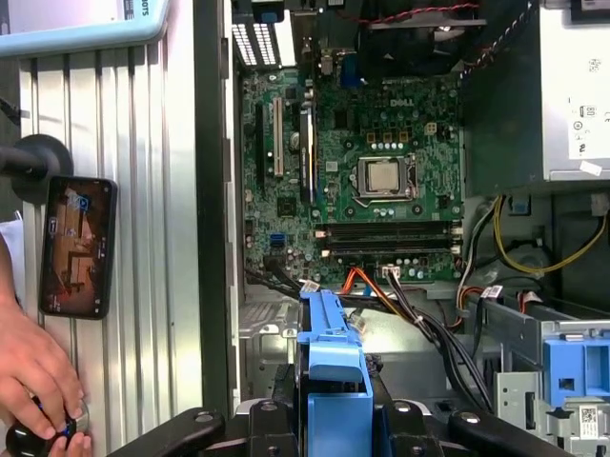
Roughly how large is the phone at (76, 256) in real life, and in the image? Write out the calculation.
Physical size ≈ 16.7 cm
Opposite edges: (72, 318), (83, 177)
Apparent size = √((83 − 72)² + (318 − 177)²) = 141 px
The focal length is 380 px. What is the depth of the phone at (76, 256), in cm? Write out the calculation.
Depth = focal length × physical size / apparent size = 380 × 16.7 / 141 = 45.0 cm
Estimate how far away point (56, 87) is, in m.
0.451
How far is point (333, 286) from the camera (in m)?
0.423
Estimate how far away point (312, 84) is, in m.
0.365
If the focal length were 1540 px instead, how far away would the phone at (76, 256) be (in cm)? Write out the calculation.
Depth = focal length × physical size / apparent size = 1540 × 16.7 / 141 = 182.4 cm
